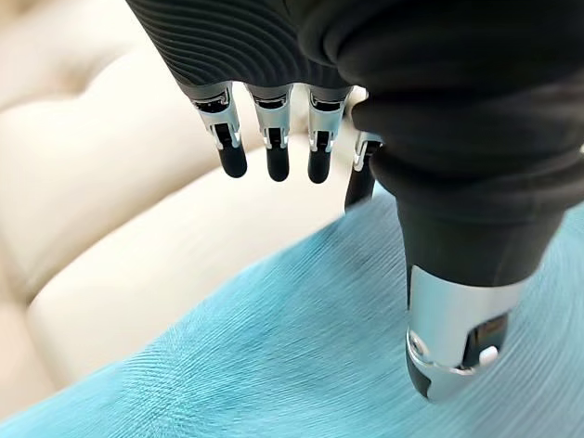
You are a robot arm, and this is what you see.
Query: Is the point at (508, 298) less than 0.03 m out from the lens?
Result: no
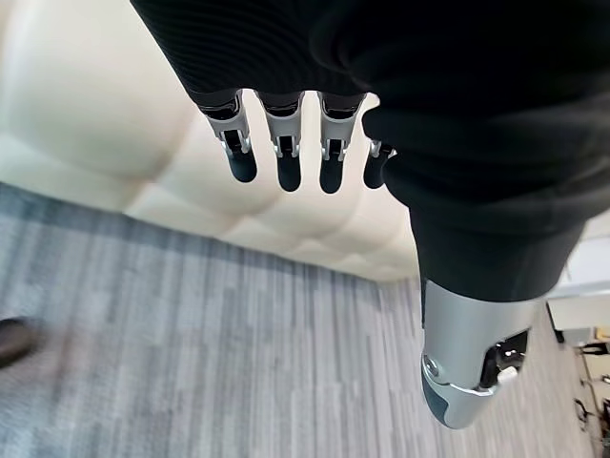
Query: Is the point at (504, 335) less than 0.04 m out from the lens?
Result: no
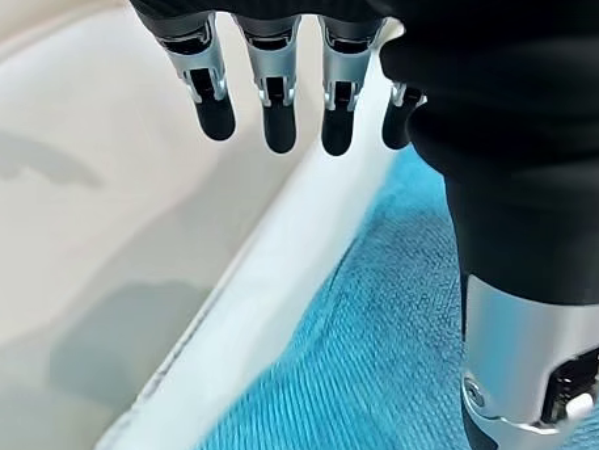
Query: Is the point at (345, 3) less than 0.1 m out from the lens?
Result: yes
